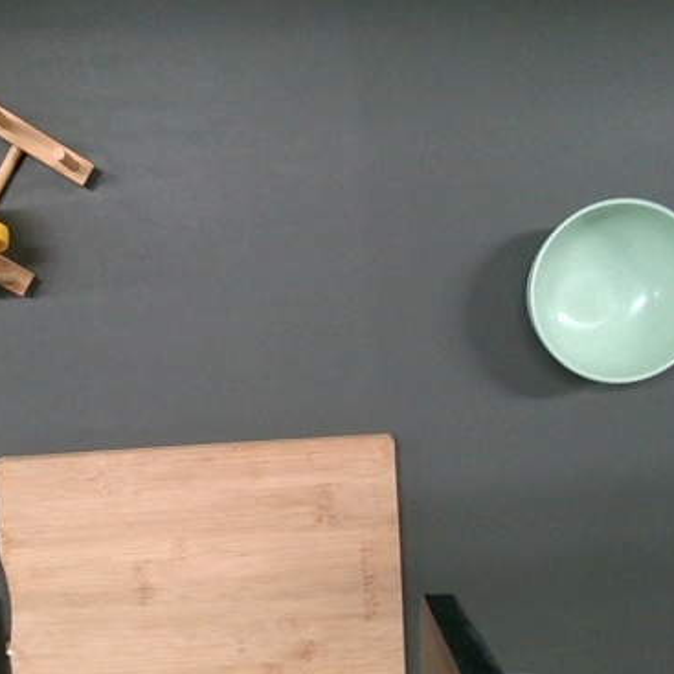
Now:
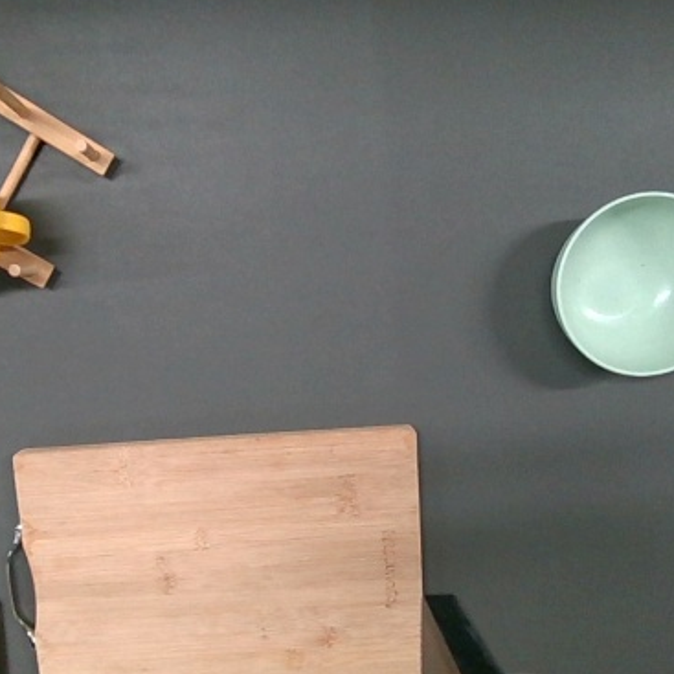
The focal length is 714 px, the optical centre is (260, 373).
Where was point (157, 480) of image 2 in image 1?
[133, 488]
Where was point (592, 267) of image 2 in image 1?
[567, 275]
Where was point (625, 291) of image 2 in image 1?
[601, 298]
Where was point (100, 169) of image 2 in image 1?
[79, 179]
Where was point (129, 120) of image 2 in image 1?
[109, 132]
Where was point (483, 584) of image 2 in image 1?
[465, 597]
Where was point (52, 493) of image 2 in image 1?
[29, 501]
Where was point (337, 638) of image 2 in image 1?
[315, 651]
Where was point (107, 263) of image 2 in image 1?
[86, 272]
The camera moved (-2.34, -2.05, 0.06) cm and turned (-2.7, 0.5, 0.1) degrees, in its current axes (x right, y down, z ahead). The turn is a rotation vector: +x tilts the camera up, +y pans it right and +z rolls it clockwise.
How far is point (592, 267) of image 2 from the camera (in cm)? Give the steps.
In image 1: (567, 275)
Lens distortion: small
Without the rotation = (567, 275) rotated by (2.7, -0.5, -0.1) degrees = (562, 240)
Disparity in x = 562 - 592 = -30 px
Pixels from centre = 562 - 260 = 302 px
Depth = (focal length · move right - pixels from centre · move ahead) / disparity = (714 · (-2.34) - 302 · 0.06) / (-30) = (-1670.76 - 18.12) / (-30) = -1688.88 / (-30) = 56.3 cm
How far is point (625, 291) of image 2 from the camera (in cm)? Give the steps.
In image 1: (601, 298)
Lens distortion: small
Without the rotation = (601, 298) rotated by (2.7, -0.5, -0.1) degrees = (595, 264)
Disparity in x = 595 - 625 = -30 px
Pixels from centre = 595 - 260 = 335 px
Depth = (focal length · move right - pixels from centre · move ahead) / disparity = (714 · (-2.34) - 335 · 0.06) / (-30) = (-1670.76 - 20.1) / (-30) = -1690.86 / (-30) = 56.4 cm
